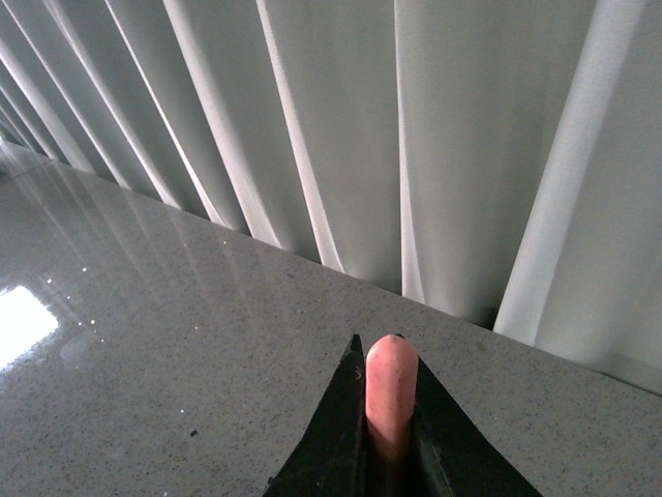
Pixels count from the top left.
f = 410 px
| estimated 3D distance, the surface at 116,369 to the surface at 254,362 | 0.193 metres |
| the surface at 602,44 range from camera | 0.229 metres |
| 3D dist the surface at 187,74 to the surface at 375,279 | 0.372 metres |
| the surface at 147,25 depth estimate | 0.500 metres |
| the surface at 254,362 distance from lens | 0.507 metres |
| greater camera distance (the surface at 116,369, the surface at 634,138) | The surface at 116,369 |
